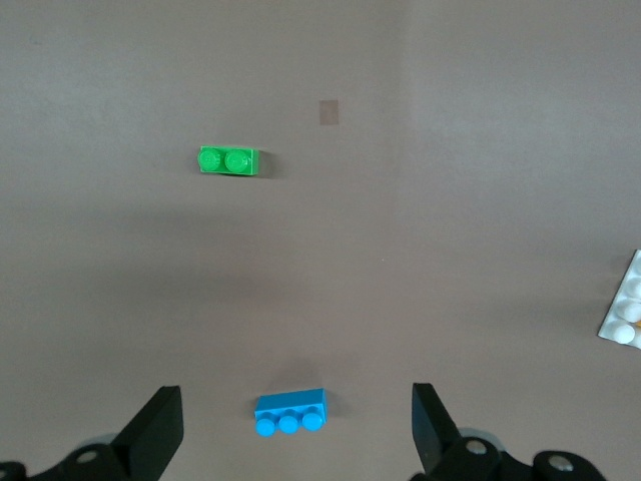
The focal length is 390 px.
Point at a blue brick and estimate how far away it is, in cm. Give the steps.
Location: (290, 412)
Edge pixels: (255, 417), (326, 408)
Apparent size = √((326 − 255)² + (417 − 408)²) = 72 px
Real size ≈ 9.8 cm
Depth = focal length × real size / apparent size = 390 × 9.8 / 72 = 53.1 cm
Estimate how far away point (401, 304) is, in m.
0.530
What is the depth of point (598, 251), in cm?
50.8
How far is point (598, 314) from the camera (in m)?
0.525
